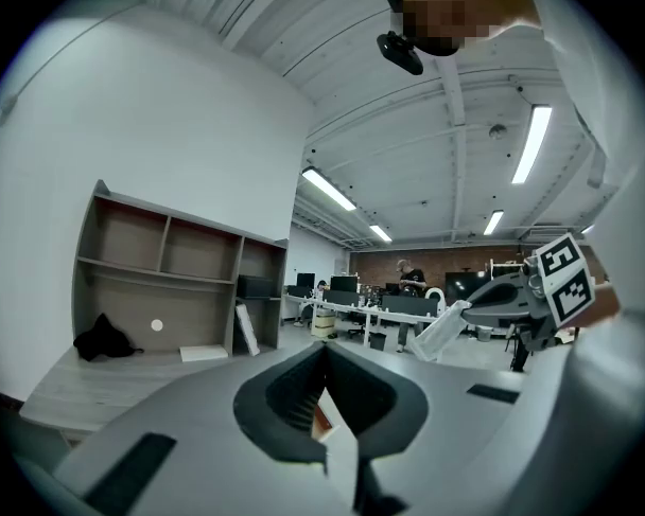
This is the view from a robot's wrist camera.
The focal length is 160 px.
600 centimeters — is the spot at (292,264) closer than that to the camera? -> yes
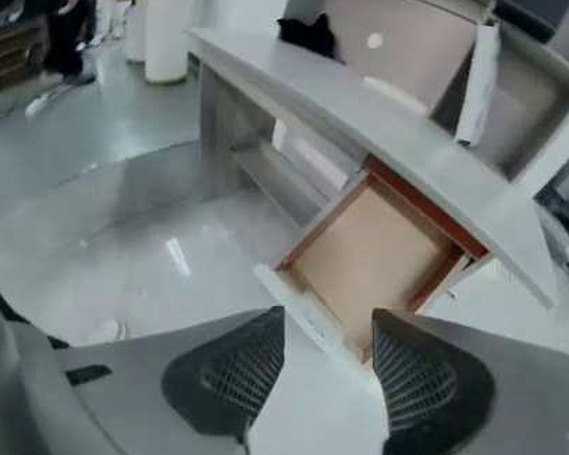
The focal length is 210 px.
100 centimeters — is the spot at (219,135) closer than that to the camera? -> yes
